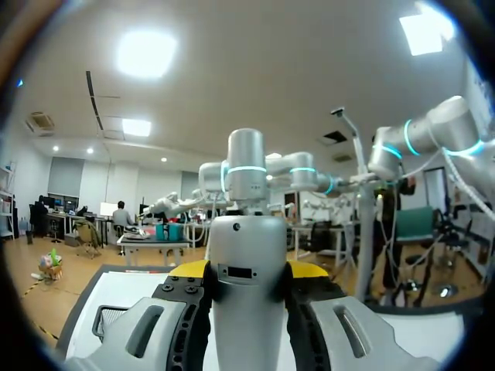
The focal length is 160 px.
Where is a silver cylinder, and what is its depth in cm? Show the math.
Pixel: (246, 178)
Opposite edges: (228, 165), (264, 163)
Size in the image = sqrt((264 - 228)**2 + (165 - 163)**2) = 36 px
True size ~ 9.2 cm
Distance from the camera = focal length * true size / size in the image = 160 * 9.2 / 36 = 40.9 cm
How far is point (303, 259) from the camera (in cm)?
320.6
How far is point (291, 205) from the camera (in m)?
5.67
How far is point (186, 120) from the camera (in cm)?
257.3
